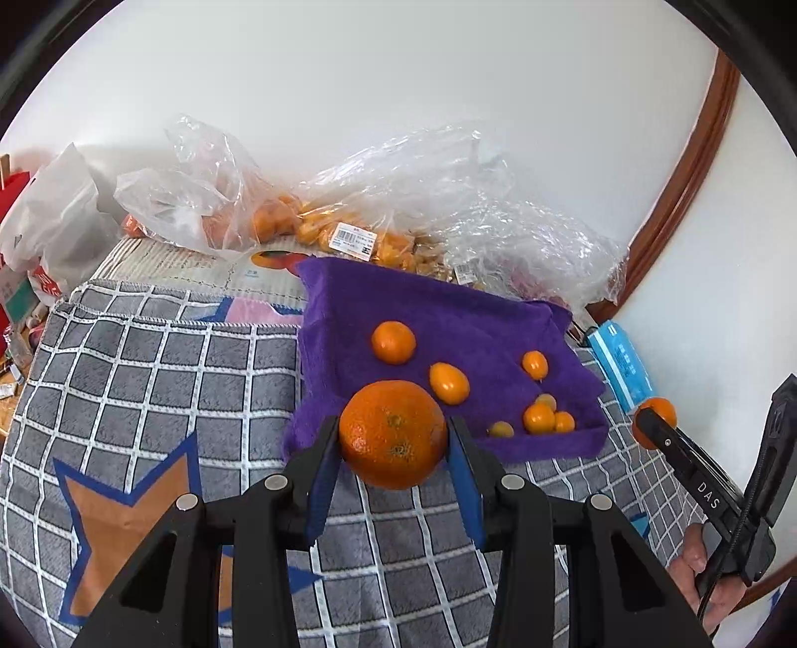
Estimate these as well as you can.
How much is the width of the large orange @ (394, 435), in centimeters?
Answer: 3.8 cm
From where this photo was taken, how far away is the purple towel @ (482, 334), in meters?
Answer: Estimated at 0.363 m.
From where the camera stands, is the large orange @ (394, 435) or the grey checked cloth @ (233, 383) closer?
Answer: The large orange is in front.
